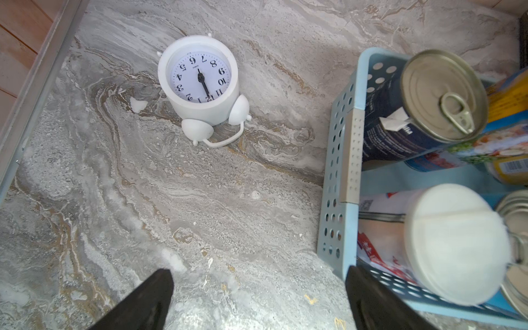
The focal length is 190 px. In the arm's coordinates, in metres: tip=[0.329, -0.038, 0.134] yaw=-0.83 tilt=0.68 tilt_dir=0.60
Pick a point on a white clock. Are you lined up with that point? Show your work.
White clock: at (197, 65)
Spot straight below the gripper: (247, 238)
Error right in the picture ~ -0.063 m
Error up in the picture ~ 0.184 m
Picture right, in the arm's axes = (cos(yaw), sin(yaw)) = (cos(-0.83), sin(-0.83)) = (0.675, -0.738)
Picture up, in the arm's axes = (-sin(yaw), cos(yaw)) = (0.738, 0.675)
Move = error right * picture right + error up * picture up = -0.063 * (0.675, -0.738) + 0.184 * (0.738, 0.675) = (0.093, 0.171) m
Goal = tip + move = (0.329, -0.038) + (0.093, 0.171) = (0.422, 0.133) m
Length of the move = sqrt(0.093**2 + 0.171**2) = 0.195 m
Lined up (within 0.02 m)? 0.195 >= 0.02, so no
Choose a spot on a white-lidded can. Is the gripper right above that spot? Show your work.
White-lidded can: at (433, 234)
Spot straight below the gripper: (247, 238)
Error right in the picture ~ 0.103 m
Error up in the picture ~ 0.017 m
Picture right, in the arm's axes = (cos(yaw), sin(yaw)) = (cos(-0.83), sin(-0.83)) = (0.675, -0.738)
Picture up, in the arm's axes = (-sin(yaw), cos(yaw)) = (0.738, 0.675)
Move = error right * picture right + error up * picture up = 0.103 * (0.675, -0.738) + 0.017 * (0.738, 0.675) = (0.082, -0.065) m
Goal = tip + move = (0.329, -0.038) + (0.082, -0.065) = (0.411, -0.103) m
Length of the move = sqrt(0.082**2 + (-0.065)**2) = 0.105 m
Lined up (within 0.02 m)? 0.105 >= 0.02, so no
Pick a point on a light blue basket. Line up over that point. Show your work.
Light blue basket: at (395, 178)
Spot straight below the gripper: (247, 238)
Error right in the picture ~ 0.192 m
Error up in the picture ~ 0.069 m
Picture right, in the arm's axes = (cos(yaw), sin(yaw)) = (cos(-0.83), sin(-0.83)) = (0.675, -0.738)
Picture up, in the arm's axes = (-sin(yaw), cos(yaw)) = (0.738, 0.675)
Move = error right * picture right + error up * picture up = 0.192 * (0.675, -0.738) + 0.069 * (0.738, 0.675) = (0.181, -0.095) m
Goal = tip + move = (0.329, -0.038) + (0.181, -0.095) = (0.510, -0.133) m
Length of the move = sqrt(0.181**2 + (-0.095)**2) = 0.204 m
Lined up before the move (within 0.02 m)? 0.204 >= 0.02, so no
